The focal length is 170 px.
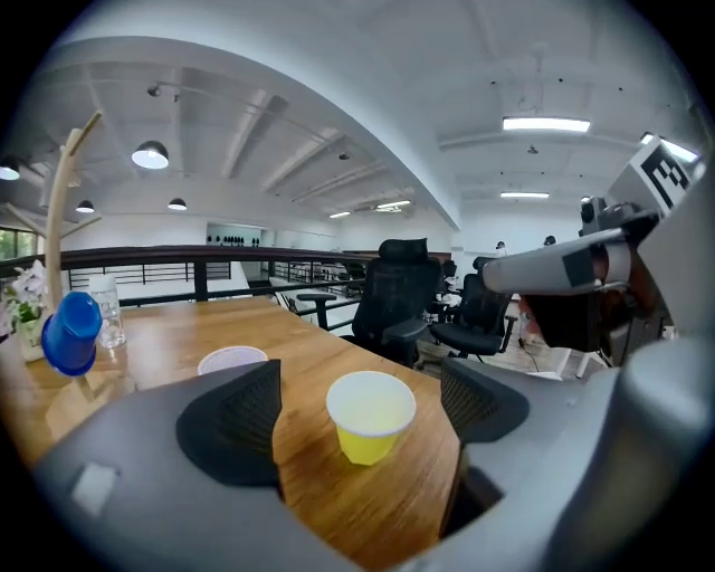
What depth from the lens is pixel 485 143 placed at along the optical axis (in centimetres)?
216.6

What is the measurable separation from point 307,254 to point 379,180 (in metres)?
4.462

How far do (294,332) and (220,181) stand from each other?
6.650 metres

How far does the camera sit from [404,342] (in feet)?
1.506

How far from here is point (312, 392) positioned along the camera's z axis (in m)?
0.210

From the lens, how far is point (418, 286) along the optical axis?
899mm

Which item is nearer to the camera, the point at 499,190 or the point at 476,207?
the point at 499,190

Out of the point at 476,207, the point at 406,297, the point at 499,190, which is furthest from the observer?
the point at 476,207

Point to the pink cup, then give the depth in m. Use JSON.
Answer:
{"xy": [230, 361], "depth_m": 0.155}

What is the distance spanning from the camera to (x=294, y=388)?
0.213 metres

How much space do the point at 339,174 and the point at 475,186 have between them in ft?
12.550

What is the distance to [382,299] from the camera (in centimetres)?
102.1

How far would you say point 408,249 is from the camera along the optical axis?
3.229 ft

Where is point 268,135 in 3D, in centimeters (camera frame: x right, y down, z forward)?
(-199.3, -316.5, 272.3)

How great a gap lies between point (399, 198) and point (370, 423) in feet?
20.052

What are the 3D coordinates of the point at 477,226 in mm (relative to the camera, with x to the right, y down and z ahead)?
(3618, -1690, 4473)

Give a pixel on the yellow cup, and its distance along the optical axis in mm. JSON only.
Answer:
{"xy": [371, 415], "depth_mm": 107}

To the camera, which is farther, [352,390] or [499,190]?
[499,190]

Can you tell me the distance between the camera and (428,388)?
0.230m
